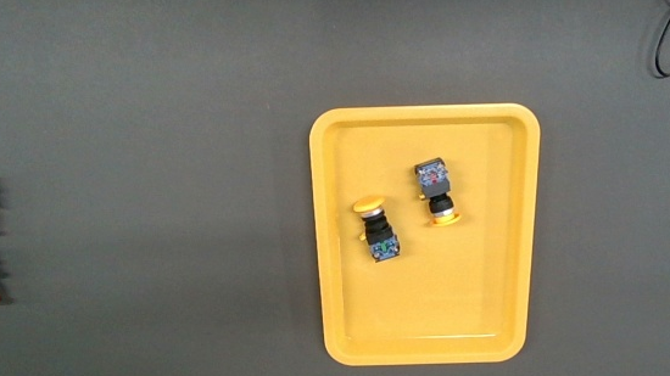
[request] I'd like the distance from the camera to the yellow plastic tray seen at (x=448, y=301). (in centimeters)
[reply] 63.2 centimeters.
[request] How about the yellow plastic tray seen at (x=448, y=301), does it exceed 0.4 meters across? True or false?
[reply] False.
